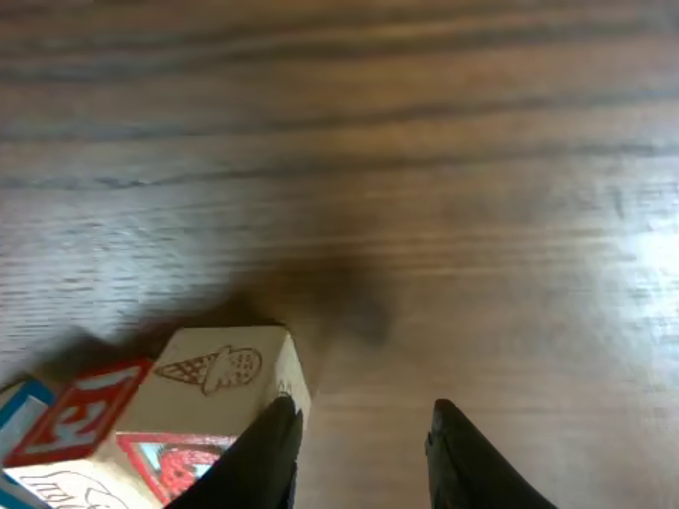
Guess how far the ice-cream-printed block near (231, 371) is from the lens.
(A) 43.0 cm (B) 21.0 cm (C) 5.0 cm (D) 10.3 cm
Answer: D
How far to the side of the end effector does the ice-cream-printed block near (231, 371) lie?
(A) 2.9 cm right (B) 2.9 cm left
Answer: B
